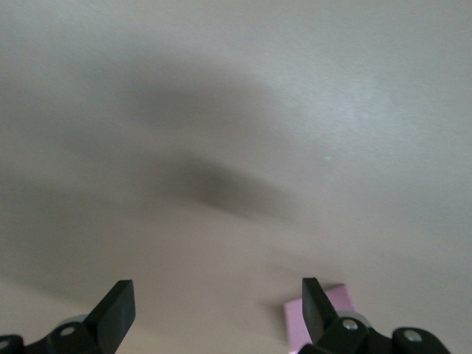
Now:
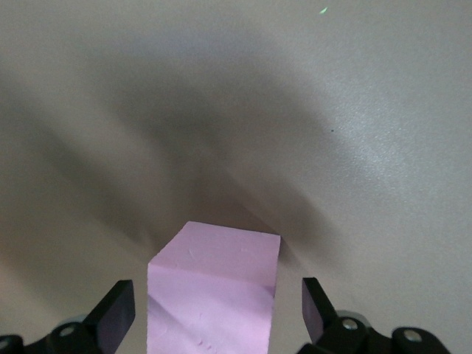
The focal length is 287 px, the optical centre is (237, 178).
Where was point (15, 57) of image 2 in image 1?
[138, 248]
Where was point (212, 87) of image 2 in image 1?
[275, 224]
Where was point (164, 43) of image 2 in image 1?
[235, 210]
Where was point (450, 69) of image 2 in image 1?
[416, 169]
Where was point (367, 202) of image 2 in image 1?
[396, 254]
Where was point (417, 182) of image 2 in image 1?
[422, 234]
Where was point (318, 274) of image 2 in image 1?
[383, 305]
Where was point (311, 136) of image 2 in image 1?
[347, 230]
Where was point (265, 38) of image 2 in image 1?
[299, 187]
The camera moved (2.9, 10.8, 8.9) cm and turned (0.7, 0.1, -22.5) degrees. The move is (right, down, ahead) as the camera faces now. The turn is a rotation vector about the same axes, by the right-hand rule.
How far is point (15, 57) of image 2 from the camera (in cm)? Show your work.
In image 1: (138, 248)
Lens distortion: small
Corrected for the turn = (138, 248) rotated by (-0.7, -0.1, 22.5) degrees = (117, 208)
Shift in y = 208 - 57 = 151 px
Pixels from centre = 208 - 178 = 30 px
Depth = (focal length · move down - pixels from centre · move ahead) / shift = (287 · 10.8 - 30 · 8.9) / 151 = (3099.6 - 267) / 151 = 2832.6 / 151 = 18.8 cm
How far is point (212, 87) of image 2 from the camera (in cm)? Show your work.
In image 1: (275, 224)
Lens distortion: small
Corrected for the turn = (275, 224) rotated by (-0.7, -0.1, 22.5) degrees = (253, 238)
Shift in y = 238 - 87 = 151 px
Pixels from centre = 238 - 178 = 60 px
Depth = (focal length · move down - pixels from centre · move ahead) / shift = (287 · 10.8 - 60 · 8.9) / 151 = (3099.6 - 534) / 151 = 2565.6 / 151 = 17.0 cm
